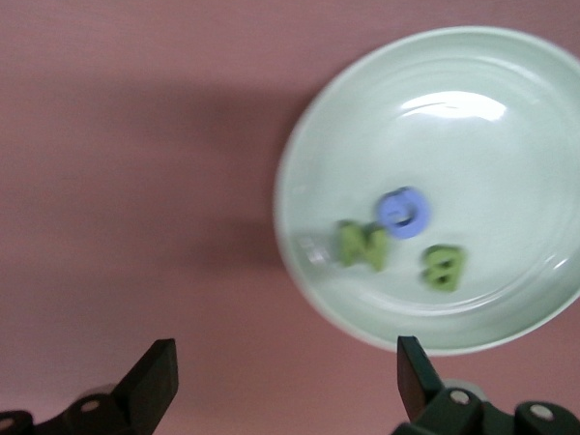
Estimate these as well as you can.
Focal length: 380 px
| the mint plate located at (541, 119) along-axis offset from the jaw tips | 0.060 m |
| the mint plate L/R of the gripper | right |
| Up/down (gripper camera) from the tool axis to the mint plate | up |
